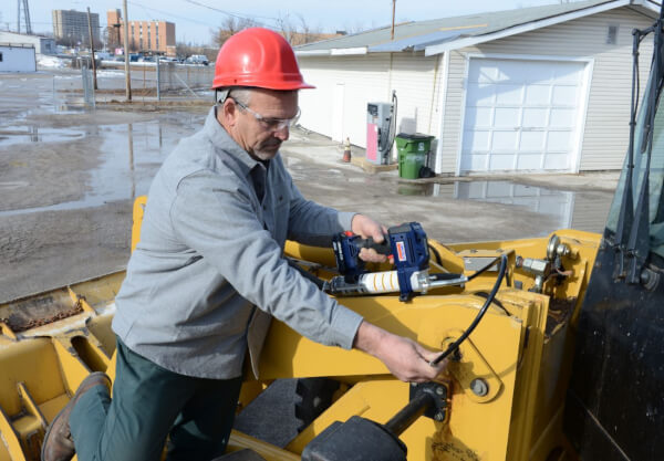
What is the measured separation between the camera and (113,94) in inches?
1468

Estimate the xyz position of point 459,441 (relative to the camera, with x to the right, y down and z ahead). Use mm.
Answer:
(458, 757, 2084)

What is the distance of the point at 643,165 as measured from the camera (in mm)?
2010

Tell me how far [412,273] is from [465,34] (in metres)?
13.2

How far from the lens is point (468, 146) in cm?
1491

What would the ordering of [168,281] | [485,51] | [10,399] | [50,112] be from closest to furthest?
1. [168,281]
2. [10,399]
3. [485,51]
4. [50,112]

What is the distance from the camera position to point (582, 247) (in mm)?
2797

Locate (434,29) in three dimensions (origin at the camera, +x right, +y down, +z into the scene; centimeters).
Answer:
(327, -644, 1861)

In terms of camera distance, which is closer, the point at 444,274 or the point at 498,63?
the point at 444,274

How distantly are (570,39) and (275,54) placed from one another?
1482 cm

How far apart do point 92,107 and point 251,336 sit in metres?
30.6

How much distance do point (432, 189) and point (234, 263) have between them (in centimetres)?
1175

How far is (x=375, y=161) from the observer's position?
1616cm

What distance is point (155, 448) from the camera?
7.67 feet

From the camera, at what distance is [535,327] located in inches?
79.8

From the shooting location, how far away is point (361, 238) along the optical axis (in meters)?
2.55

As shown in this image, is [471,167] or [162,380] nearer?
[162,380]

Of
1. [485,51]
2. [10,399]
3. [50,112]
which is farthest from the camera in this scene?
[50,112]

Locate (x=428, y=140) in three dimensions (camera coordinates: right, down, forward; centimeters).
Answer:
(239, -221, 1435)

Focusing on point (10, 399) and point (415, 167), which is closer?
point (10, 399)

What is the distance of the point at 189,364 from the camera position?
7.38 ft

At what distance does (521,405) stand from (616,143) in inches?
633

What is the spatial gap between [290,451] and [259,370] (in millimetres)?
503
